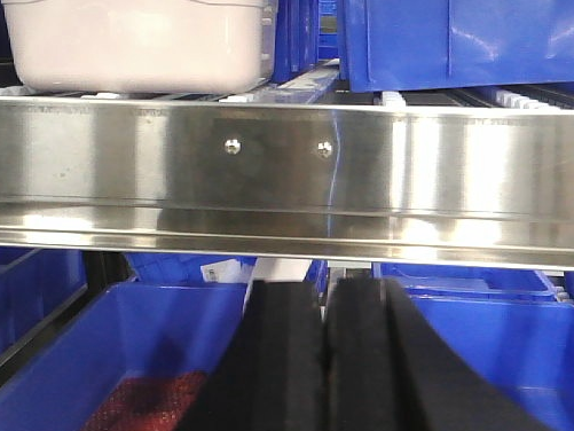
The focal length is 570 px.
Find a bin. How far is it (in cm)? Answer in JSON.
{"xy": [141, 16], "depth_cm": 59.2}
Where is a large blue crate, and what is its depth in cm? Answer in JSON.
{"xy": [513, 10], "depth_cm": 67.0}
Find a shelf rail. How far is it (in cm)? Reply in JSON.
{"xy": [319, 171], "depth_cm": 35.4}
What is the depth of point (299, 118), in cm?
34.6
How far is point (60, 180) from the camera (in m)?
0.372
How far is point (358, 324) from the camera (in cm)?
9.8
